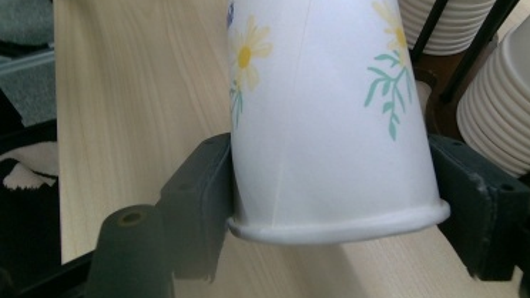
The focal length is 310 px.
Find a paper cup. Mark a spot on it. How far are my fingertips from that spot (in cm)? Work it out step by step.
Where the fingertips would meet: at (325, 153), depth ~ 11.2 cm
Paper cup: at (332, 161), depth ~ 5.8 cm
Ahead = object depth - fingertip depth = 5.8 - 11.2 = -5.4 cm
Right of the fingertips ~ -0.3 cm
Down from the fingertips ~ -0.2 cm
Straight-line distance = sqrt(ahead**2 + right**2 + down**2) = sqrt((-5.4)**2 + (-0.3)**2 + (-0.2)**2) = 5.4 cm
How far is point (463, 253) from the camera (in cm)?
7.0
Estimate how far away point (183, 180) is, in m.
0.065
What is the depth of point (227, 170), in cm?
7.5
